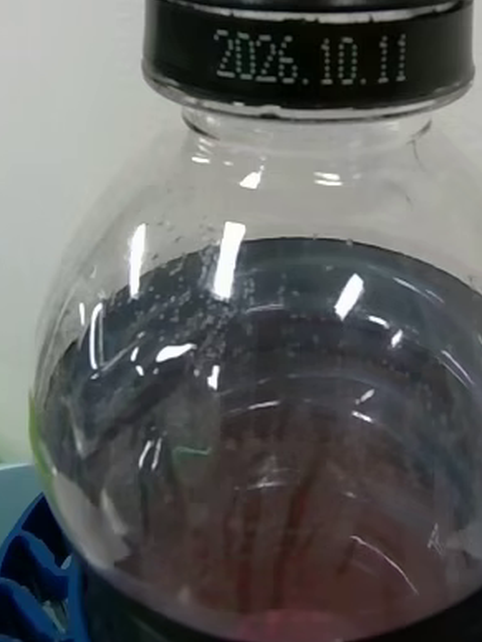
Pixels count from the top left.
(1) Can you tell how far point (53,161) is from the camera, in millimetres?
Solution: Approx. 258 mm
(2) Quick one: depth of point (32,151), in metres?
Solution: Approx. 0.264 m
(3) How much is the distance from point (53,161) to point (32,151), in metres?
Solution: Approx. 0.013 m
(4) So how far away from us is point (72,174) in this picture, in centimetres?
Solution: Approx. 25.6 cm
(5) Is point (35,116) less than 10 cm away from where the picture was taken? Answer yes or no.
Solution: No
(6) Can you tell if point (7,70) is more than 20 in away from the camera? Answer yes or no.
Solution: No
